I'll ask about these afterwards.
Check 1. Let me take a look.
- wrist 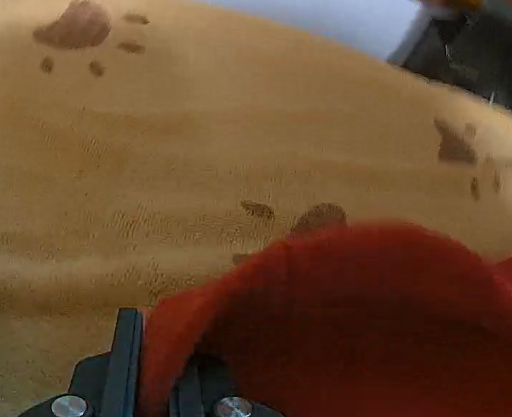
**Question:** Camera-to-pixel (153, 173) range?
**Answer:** Its depth is about 177 mm.

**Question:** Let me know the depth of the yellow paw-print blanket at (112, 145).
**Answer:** 178 mm.

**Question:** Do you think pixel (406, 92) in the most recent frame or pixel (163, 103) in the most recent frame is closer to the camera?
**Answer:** Going with pixel (163, 103) in the most recent frame.

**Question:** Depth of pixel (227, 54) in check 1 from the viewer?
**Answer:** 237 mm.

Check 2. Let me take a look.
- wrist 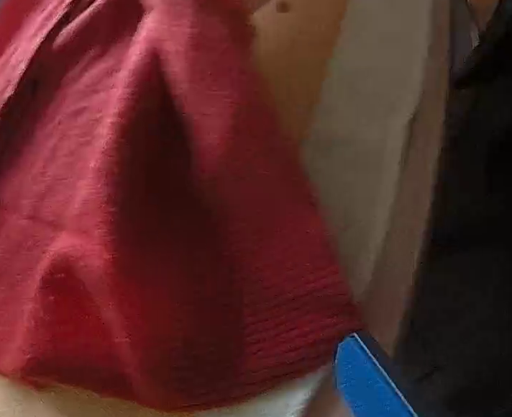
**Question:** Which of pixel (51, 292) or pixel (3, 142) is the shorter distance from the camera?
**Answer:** pixel (51, 292)

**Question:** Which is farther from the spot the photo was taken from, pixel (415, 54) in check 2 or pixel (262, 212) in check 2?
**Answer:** Pixel (415, 54) in check 2 is further.

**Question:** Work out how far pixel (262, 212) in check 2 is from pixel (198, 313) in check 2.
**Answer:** Best guess: 45 mm.

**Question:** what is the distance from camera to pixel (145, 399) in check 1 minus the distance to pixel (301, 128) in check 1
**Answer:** Just about -142 mm.

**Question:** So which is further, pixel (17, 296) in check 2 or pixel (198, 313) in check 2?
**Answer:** Pixel (17, 296) in check 2 is deeper.

